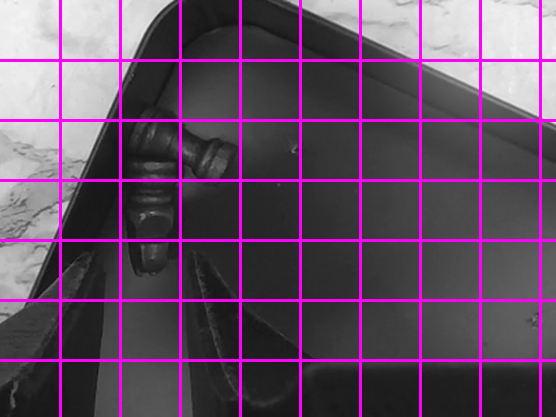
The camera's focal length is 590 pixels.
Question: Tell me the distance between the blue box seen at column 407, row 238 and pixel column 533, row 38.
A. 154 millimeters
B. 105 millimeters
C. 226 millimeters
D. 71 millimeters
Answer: D.

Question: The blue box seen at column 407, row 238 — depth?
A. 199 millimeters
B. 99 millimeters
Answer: A.

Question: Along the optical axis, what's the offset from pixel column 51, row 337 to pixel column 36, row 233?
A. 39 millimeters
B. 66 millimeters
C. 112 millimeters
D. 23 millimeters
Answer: C.

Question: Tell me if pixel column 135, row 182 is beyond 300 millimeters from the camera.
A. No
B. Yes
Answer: A.

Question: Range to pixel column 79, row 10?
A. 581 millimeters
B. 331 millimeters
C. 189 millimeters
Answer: C.

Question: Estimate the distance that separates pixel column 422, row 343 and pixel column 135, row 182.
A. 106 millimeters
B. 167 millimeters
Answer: A.

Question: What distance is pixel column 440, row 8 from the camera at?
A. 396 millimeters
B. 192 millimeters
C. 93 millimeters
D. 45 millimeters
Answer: B.

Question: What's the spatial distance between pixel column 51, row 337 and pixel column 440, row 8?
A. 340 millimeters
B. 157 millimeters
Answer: B.

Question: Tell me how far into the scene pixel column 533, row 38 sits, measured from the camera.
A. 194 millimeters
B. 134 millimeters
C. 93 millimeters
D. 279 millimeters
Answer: A.

